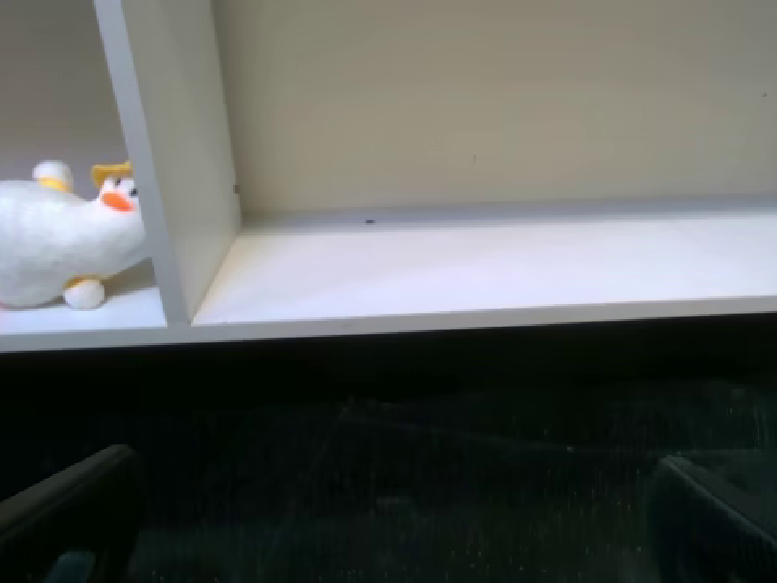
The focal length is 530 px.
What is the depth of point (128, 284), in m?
0.346
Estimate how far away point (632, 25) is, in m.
0.433
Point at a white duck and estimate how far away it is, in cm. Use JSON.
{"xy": [42, 243], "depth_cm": 30.1}
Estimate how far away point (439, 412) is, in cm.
37.4
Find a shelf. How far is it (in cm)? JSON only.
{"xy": [530, 266], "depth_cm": 37.2}
